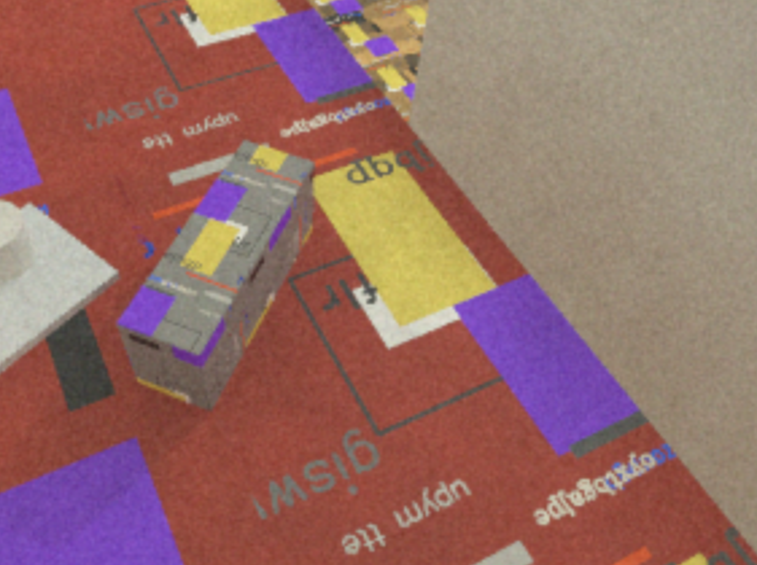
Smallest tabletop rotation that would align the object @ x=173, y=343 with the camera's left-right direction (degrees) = 70
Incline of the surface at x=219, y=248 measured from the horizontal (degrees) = 0
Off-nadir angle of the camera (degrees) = 36
